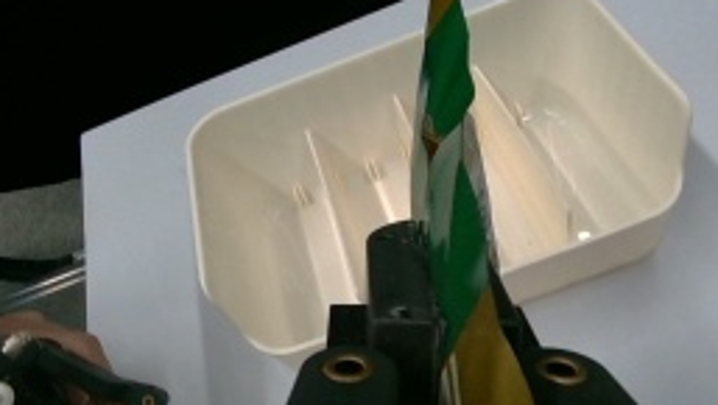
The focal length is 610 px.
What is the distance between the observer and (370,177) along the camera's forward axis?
1.325 feet

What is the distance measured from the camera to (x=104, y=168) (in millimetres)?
489

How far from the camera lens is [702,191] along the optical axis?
0.34 metres

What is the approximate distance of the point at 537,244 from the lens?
13.41 inches

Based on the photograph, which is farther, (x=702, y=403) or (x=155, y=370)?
(x=155, y=370)

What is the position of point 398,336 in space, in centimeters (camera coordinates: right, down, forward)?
(0.5, 1.8, 7.9)

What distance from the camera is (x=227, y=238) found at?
328 mm

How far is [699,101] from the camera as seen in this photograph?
1.252 ft

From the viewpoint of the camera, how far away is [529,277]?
296 mm

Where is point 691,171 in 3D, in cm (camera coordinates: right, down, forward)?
(19.2, -1.8, 35.1)

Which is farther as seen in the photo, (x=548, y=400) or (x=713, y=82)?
(x=713, y=82)

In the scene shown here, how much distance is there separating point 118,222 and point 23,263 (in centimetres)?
107.3

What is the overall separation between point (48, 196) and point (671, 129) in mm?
1557

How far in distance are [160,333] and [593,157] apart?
0.943 ft

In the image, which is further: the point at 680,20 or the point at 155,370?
the point at 680,20

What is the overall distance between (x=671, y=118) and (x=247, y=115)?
0.22 metres

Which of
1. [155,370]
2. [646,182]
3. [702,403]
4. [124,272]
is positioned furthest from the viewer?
[124,272]

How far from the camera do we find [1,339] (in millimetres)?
243

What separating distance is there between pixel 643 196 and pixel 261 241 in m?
0.22

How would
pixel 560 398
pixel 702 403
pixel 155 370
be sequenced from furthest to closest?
1. pixel 155 370
2. pixel 702 403
3. pixel 560 398

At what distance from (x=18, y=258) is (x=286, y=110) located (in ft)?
4.34

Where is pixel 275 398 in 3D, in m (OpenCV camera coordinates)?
(-0.046, 0.108, 0.331)

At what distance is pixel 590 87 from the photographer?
0.36 meters
